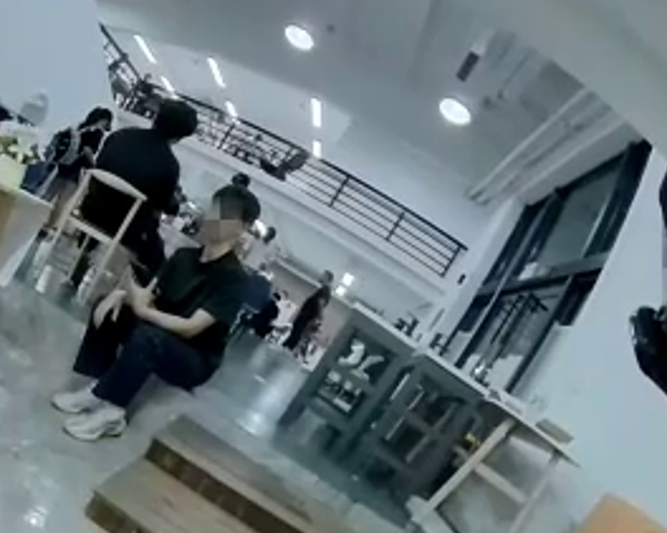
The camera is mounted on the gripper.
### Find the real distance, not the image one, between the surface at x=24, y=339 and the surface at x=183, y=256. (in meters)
The distance is about 0.765 m.

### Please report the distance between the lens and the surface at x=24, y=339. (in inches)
I'd say 48.7 in.

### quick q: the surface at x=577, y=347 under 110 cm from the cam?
no

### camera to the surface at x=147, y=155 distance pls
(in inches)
Its depth is about 62.0 in.

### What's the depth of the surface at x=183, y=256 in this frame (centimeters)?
136.7 cm, roughly.

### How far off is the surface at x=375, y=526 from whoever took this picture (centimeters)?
Estimated at 119.2 cm.

